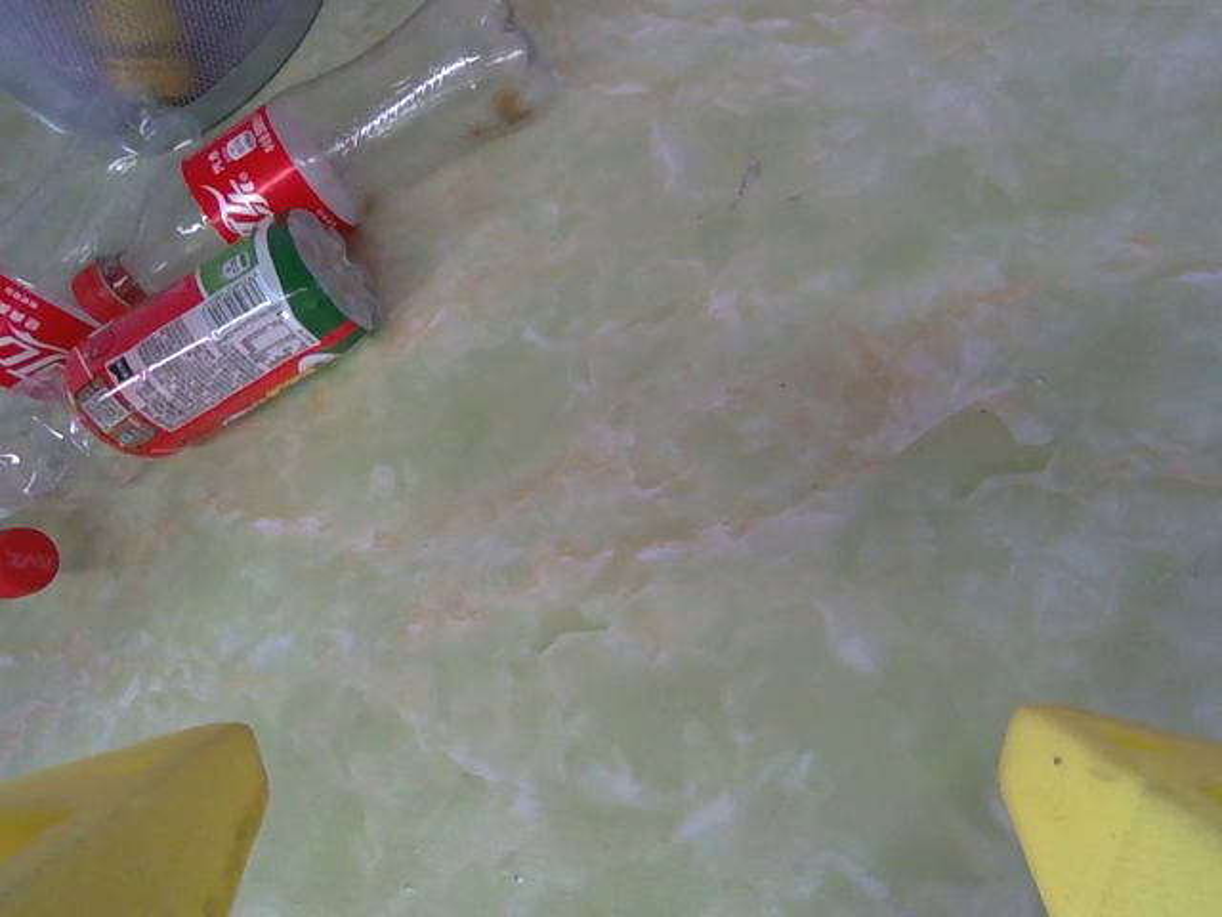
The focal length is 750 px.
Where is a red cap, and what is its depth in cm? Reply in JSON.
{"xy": [27, 553], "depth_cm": 31.9}
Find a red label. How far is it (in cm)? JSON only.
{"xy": [243, 180], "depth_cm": 31.6}
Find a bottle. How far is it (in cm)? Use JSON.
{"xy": [451, 77], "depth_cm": 32.2}
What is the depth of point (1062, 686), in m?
0.221
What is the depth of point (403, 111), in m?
0.329
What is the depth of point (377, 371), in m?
0.334
